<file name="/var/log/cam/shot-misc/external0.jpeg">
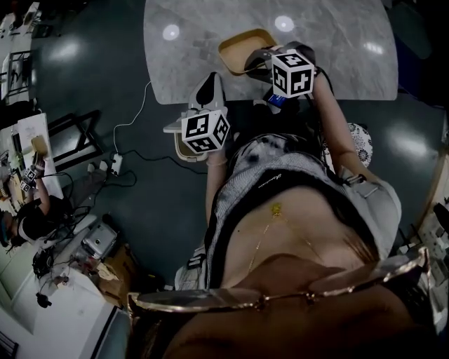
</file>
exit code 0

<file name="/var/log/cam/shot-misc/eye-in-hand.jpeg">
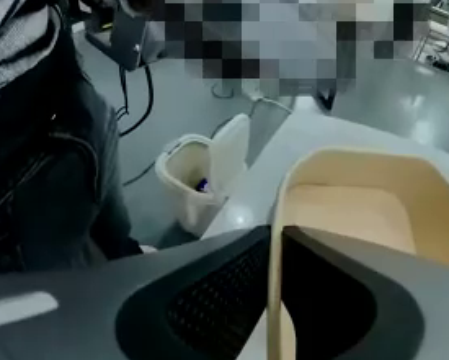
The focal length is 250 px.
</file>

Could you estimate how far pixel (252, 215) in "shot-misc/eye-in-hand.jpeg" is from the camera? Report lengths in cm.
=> About 38 centimeters.
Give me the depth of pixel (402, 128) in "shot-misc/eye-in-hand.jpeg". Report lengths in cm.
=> Close to 147 centimeters.
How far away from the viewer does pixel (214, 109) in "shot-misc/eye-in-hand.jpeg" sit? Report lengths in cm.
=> 163 centimeters, roughly.
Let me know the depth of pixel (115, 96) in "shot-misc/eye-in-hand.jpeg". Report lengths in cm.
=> It's about 169 centimeters away.
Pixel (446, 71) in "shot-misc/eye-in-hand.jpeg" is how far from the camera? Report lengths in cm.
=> The camera is 206 centimeters from pixel (446, 71) in "shot-misc/eye-in-hand.jpeg".
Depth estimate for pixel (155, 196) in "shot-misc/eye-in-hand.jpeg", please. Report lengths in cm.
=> I'd estimate 126 centimeters.
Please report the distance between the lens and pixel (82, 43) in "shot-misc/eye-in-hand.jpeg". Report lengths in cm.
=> The camera is 219 centimeters from pixel (82, 43) in "shot-misc/eye-in-hand.jpeg".
